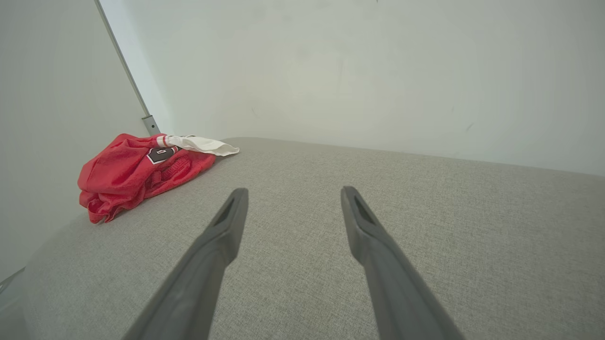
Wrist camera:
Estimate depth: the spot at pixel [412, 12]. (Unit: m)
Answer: Approx. 0.412 metres
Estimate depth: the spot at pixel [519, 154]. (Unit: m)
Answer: Approx. 0.425 metres
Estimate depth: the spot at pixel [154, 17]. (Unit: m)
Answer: Approx. 0.794 metres
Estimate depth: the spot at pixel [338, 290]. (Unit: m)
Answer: Approx. 0.191 metres
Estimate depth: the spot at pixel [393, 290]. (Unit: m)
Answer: Approx. 0.066 metres
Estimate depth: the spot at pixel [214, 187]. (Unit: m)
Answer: Approx. 0.373 metres
